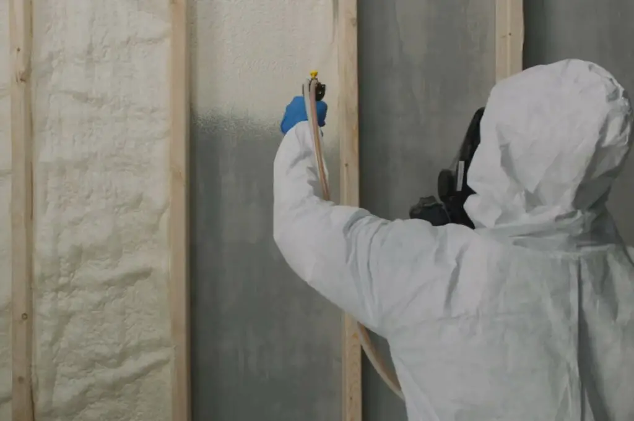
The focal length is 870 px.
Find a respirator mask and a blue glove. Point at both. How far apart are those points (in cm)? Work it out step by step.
Respirator mask: pixel (452, 185), depth: about 168.7 cm
Blue glove: pixel (300, 114), depth: about 163.0 cm
Difference across the image: about 32.1 cm
Depth difference = 168.7 - 163.0 = 5.7 cm
Total distance = sqrt(difference across the image^2 + depth difference^2) = sqrt(32.1^2 + 5.7^2) = 32.6 cm
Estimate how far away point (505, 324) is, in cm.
138.8
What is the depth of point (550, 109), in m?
1.38
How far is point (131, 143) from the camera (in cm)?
197.4
